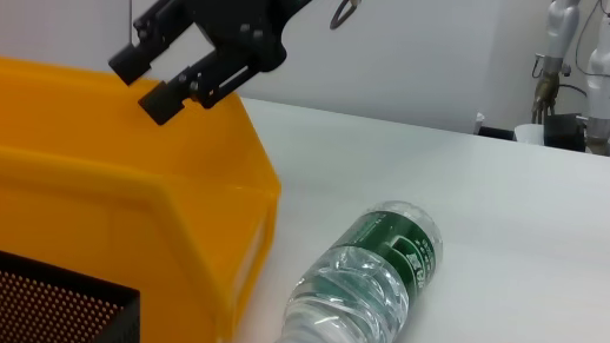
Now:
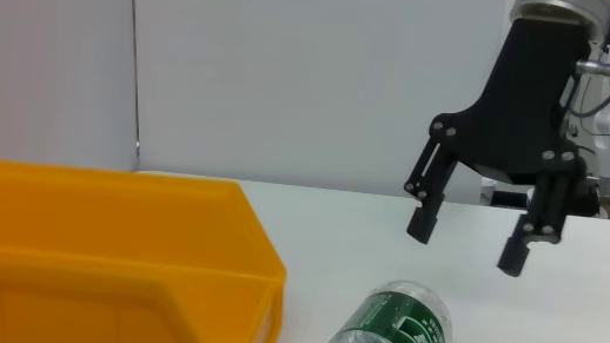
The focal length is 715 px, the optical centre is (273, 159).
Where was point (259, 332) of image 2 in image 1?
[252, 244]
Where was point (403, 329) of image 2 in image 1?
[396, 247]
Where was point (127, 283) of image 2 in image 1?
[123, 184]
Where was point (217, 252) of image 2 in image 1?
[212, 163]
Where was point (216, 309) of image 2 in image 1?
[208, 219]
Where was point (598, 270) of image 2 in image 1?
[588, 204]
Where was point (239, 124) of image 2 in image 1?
hidden
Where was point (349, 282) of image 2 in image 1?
[340, 202]
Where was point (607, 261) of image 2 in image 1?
[597, 195]
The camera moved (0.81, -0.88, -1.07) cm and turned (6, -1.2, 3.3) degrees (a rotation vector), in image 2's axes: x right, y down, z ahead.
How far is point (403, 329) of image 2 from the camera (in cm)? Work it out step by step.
In image 1: (396, 247)
Lens distortion: small
Without the rotation = (396, 247) rotated by (-6, 1.2, -3.3) degrees = (421, 317)
Disparity in x = 421 - 403 = 18 px
Pixels from centre = 421 - 273 = 148 px
Depth = (focal length * move right - pixels from centre * move ahead) / disparity = (715 * 0.81 - 148 * (-1.07)) / 18 = (579.15 - (-158.36)) / 18 = 737.51 / 18 = 41.0 cm
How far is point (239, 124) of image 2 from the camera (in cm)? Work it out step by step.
In image 1: hidden, so can't triangulate
Estimated depth ≈ 81.6 cm
